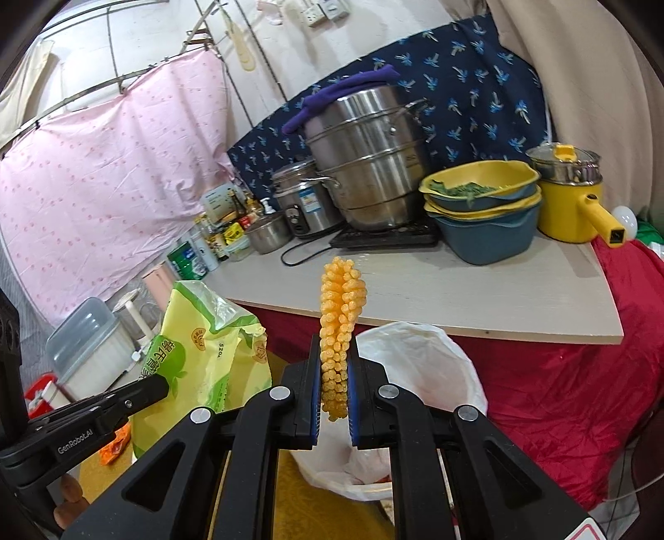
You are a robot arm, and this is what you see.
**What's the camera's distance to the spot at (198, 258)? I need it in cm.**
Close to 106.0 cm.

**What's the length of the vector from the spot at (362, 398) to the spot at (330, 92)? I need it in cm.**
About 51.9 cm apart.

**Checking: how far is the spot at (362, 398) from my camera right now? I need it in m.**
Looks like 0.075 m.

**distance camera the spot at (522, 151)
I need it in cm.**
The spot at (522, 151) sits about 46.4 cm away.

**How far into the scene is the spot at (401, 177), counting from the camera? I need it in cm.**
Roughly 50.0 cm.

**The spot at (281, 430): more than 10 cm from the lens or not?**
no

